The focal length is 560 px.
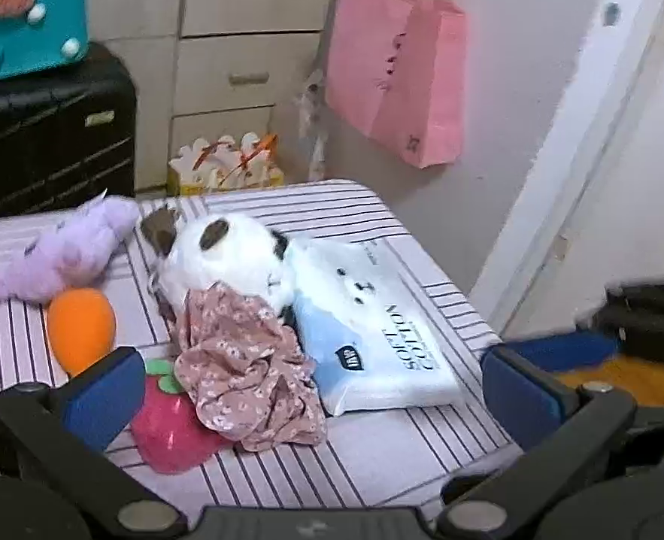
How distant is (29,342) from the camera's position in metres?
0.29

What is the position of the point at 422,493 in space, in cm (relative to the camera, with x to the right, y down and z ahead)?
(5.0, 12.3, 28.9)

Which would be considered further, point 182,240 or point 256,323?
point 182,240

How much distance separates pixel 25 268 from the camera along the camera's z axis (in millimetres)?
285

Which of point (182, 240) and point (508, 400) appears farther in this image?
point (182, 240)

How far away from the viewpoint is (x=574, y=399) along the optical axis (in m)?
0.10

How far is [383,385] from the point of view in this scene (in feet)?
1.00

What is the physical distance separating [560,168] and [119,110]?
71.0cm

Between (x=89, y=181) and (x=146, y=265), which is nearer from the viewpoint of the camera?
(x=146, y=265)

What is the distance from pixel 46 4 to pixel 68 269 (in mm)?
638

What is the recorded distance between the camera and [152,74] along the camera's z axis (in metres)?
1.06

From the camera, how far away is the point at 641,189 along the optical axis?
918 mm

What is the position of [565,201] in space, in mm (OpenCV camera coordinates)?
(393, -109, 885)

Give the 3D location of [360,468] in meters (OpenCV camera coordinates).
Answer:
(0.016, 0.108, 0.293)

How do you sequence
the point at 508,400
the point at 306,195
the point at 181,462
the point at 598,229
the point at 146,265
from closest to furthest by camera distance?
the point at 508,400, the point at 181,462, the point at 146,265, the point at 306,195, the point at 598,229

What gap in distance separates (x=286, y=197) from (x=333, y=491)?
0.26 metres

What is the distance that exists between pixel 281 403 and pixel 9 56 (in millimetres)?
764

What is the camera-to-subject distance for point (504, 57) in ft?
2.61

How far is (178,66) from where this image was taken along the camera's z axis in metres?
1.08

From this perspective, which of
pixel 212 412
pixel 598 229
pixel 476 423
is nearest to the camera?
pixel 212 412

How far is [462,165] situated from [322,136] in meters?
0.41

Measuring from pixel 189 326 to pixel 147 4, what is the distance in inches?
36.53

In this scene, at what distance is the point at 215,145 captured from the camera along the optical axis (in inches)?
49.59
